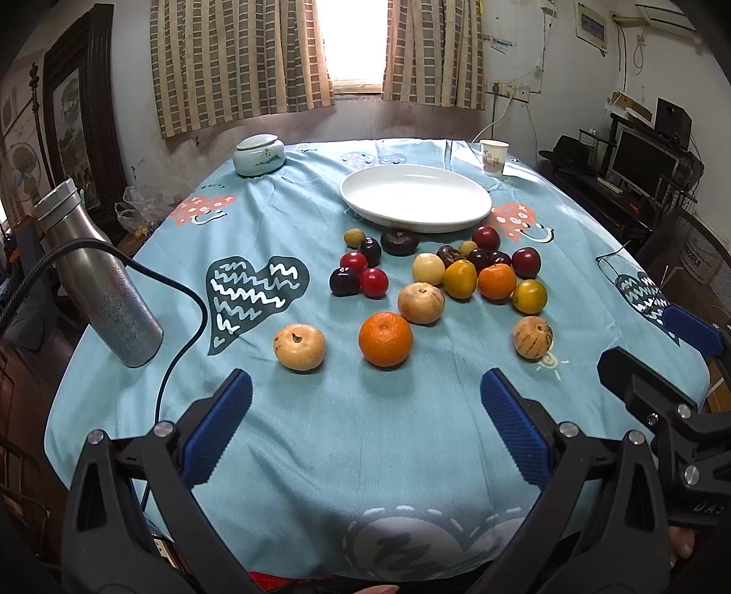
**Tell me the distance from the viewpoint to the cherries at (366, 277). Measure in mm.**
296mm or so.

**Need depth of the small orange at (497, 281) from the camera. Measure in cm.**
The small orange at (497, 281) sits about 28.0cm away.

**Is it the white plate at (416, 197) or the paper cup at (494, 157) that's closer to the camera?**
Should be the white plate.

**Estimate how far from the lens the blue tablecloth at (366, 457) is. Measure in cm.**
Maybe 17.6cm.

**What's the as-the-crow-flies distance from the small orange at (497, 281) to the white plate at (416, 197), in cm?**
About 26.1cm, straight-line.

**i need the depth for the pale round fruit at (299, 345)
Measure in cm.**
About 22.9cm.

